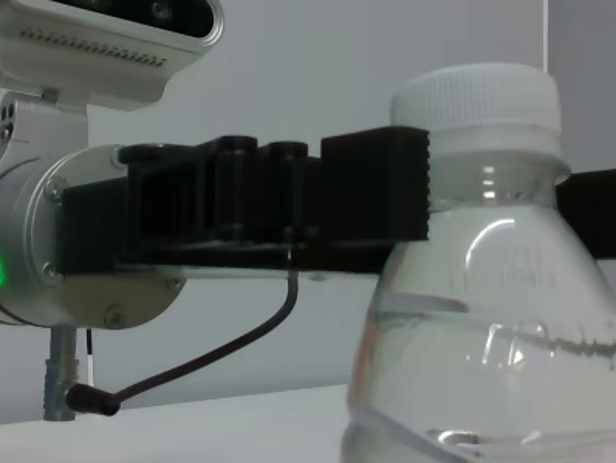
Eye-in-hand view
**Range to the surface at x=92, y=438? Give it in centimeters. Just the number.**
68.6

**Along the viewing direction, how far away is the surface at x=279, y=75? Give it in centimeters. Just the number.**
75.8

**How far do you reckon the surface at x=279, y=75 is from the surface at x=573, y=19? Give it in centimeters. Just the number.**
24.6

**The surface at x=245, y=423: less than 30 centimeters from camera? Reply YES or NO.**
NO

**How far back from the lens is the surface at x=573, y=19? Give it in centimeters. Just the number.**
78.3

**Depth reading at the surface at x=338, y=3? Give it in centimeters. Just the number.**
76.3

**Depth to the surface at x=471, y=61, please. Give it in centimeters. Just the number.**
80.3

